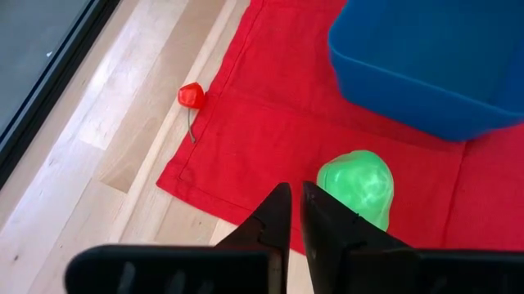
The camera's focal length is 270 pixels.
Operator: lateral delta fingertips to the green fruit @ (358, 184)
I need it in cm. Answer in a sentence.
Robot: The off-center distance of the green fruit @ (358, 184) from the gripper centerline is 4.7 centimeters right.
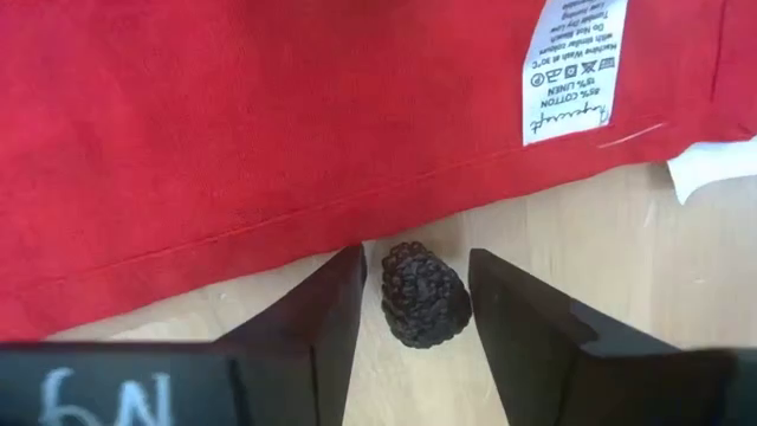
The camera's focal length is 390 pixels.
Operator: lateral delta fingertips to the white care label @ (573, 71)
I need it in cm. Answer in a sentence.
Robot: The off-center distance of the white care label @ (573, 71) from the gripper centerline is 3.7 centimeters right.
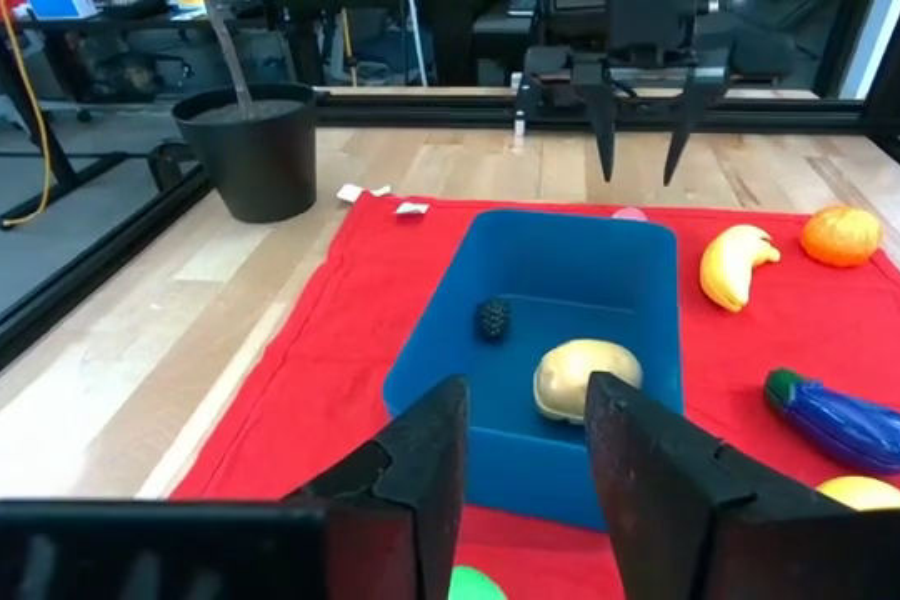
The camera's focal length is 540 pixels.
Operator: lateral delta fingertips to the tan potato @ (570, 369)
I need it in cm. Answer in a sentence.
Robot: The off-center distance of the tan potato @ (570, 369) from the gripper centerline is 3.6 centimeters right.
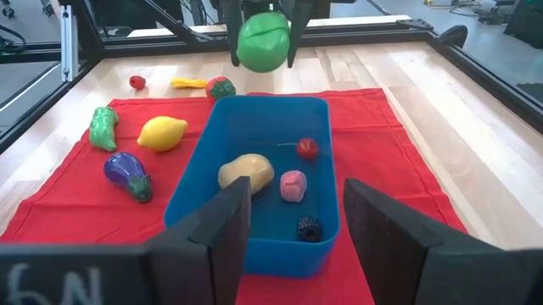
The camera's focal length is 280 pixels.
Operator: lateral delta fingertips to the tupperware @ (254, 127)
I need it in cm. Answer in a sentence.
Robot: The off-center distance of the tupperware @ (254, 127) from the gripper centerline is 3.1 centimeters left.
